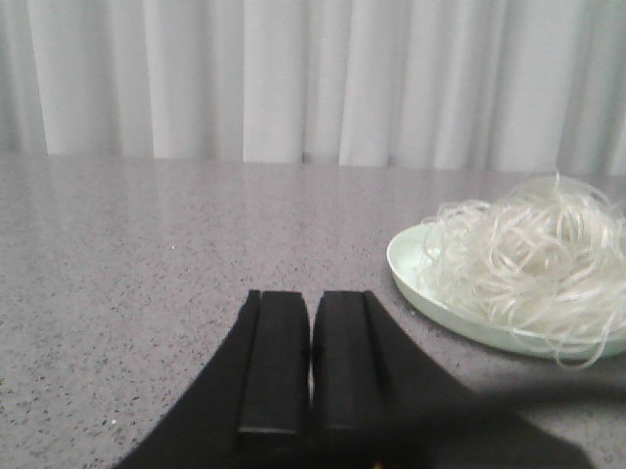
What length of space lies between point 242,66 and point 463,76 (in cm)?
31.1

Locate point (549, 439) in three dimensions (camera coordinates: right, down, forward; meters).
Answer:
(0.031, 0.030, 0.064)

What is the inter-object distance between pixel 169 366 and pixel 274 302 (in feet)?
0.589

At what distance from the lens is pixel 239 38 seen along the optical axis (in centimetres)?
67.5

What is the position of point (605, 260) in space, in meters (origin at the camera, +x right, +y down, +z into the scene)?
(0.169, 0.028, 0.280)

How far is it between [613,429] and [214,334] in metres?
0.214

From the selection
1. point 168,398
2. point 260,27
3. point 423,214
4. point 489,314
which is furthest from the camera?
point 260,27

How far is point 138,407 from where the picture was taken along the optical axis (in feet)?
0.760

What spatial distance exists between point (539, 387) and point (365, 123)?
0.494m

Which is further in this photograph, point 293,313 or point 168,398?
point 168,398

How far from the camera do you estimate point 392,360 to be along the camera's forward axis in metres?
0.082

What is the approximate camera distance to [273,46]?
0.667m

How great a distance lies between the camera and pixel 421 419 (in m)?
0.067

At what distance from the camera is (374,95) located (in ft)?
2.242

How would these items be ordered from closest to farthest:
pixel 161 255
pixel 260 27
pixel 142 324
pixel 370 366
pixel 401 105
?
pixel 370 366 → pixel 142 324 → pixel 161 255 → pixel 260 27 → pixel 401 105

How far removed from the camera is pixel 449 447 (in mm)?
61

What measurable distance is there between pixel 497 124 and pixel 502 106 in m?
0.026

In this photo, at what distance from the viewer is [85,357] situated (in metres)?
0.266

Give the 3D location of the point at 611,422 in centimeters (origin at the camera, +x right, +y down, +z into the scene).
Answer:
(14.4, 10.2, 23.3)

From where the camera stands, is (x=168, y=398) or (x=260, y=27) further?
(x=260, y=27)

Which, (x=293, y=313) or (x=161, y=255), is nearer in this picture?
(x=293, y=313)

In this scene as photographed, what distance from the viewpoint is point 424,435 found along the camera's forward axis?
0.207 feet

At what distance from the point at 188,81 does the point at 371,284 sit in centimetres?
47.4
